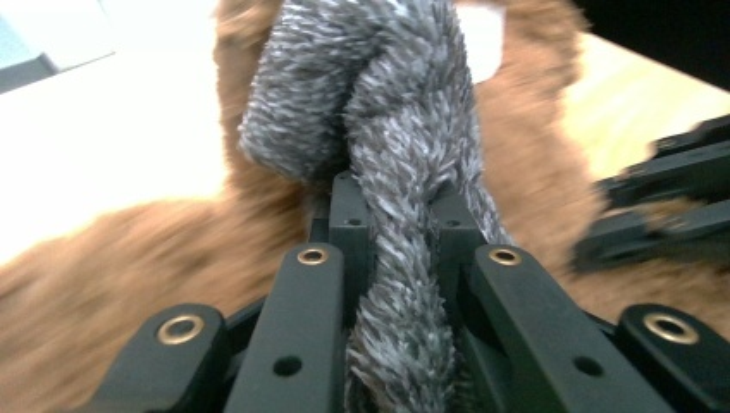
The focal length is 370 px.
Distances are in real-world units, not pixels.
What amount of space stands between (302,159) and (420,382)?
0.262 ft

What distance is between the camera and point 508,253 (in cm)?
7.9

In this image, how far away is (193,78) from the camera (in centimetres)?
33.0

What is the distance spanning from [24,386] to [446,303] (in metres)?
0.216

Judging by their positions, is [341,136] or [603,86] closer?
[341,136]

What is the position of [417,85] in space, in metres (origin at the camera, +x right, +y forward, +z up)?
(0.015, 0.101, 0.033)

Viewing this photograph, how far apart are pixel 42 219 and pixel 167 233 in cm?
8.6

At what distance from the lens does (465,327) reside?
0.265 feet

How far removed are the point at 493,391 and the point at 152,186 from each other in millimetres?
259

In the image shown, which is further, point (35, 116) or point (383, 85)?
point (35, 116)

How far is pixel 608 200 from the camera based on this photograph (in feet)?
0.640

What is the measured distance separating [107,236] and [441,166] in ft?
0.738

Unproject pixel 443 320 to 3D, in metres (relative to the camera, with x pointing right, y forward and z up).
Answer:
(0.018, 0.085, -0.026)

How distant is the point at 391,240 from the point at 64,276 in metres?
0.222

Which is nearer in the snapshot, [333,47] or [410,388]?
[410,388]

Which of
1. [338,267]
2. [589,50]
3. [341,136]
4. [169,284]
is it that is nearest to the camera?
[338,267]

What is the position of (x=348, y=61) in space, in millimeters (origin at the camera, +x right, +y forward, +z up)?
(-4, 103, 40)

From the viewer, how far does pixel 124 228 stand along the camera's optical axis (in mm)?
235

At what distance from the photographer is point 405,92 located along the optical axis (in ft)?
0.328

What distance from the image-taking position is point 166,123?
0.295 m

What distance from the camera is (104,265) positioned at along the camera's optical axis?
219 mm

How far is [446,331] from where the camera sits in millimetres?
84

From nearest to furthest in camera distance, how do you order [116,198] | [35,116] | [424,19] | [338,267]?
[338,267] → [424,19] → [116,198] → [35,116]
